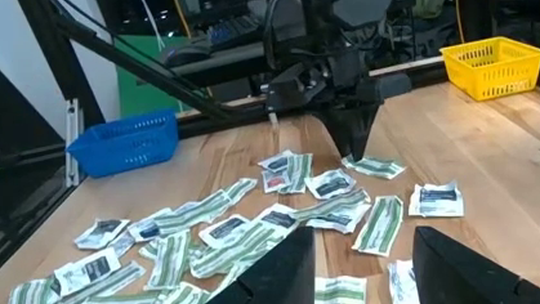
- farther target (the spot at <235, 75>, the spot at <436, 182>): The spot at <235, 75>
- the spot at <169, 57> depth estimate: 1108 millimetres
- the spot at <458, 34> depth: 2609 millimetres
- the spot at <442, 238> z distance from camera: 90 millimetres
